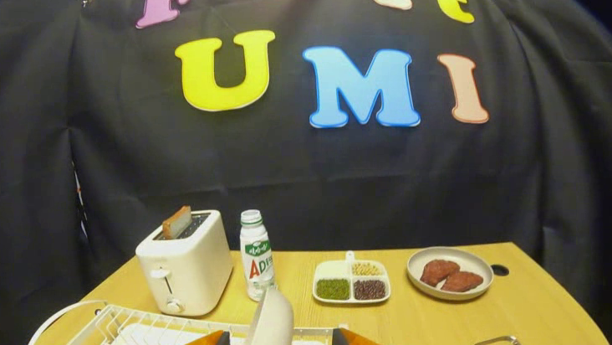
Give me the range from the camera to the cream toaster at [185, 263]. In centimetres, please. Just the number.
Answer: 38
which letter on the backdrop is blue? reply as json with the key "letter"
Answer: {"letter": "M"}
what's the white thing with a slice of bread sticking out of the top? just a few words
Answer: a toaster
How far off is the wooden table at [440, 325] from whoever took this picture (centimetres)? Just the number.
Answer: 32
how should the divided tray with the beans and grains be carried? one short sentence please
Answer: keep it level and move it slowly so nothing spills out of the sections.
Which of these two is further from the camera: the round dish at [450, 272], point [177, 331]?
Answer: round dish at [450, 272]
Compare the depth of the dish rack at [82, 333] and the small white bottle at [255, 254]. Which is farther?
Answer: small white bottle
